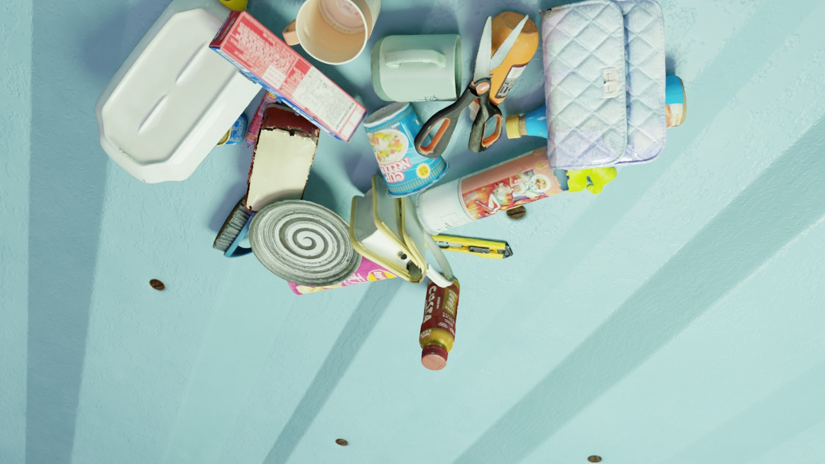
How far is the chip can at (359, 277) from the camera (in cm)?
99.2
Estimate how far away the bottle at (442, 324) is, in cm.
97.1
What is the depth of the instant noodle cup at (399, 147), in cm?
82.4
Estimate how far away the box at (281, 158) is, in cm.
87.1
